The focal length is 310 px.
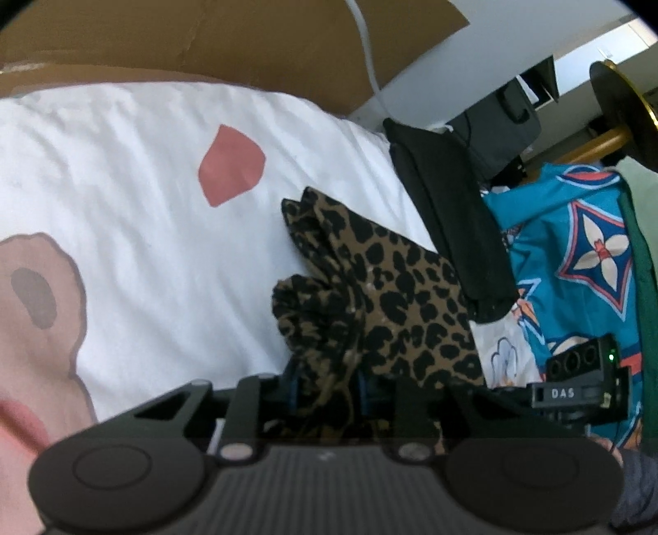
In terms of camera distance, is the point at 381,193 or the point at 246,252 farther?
the point at 381,193

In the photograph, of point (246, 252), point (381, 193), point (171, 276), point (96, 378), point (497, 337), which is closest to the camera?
point (96, 378)

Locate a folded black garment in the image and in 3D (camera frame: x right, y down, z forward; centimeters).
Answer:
[452,231], at (14.5, -6.9, 33.3)

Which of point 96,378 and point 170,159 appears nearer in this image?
point 96,378

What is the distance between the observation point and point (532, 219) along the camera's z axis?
46.5cm

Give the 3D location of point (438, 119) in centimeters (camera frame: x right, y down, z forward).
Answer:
(17.8, -27.9, 42.0)

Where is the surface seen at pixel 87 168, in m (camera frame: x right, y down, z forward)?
(-0.147, -0.074, 0.132)

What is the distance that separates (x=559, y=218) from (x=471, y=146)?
15.28 inches

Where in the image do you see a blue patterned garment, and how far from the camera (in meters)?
(576,255), 0.421 meters

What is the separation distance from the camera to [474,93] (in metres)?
0.377

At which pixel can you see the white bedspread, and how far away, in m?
(144, 185), 0.156 m

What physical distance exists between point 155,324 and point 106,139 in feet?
0.424

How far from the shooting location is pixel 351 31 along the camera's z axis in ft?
0.689

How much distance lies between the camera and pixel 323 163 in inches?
10.24

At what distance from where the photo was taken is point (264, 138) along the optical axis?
23.0cm

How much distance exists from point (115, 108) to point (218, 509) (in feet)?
0.801

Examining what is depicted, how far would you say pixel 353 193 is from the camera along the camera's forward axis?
272 mm

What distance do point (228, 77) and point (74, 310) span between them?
9.96 inches

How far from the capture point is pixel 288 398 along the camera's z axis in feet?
0.327

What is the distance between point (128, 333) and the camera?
13.2 cm
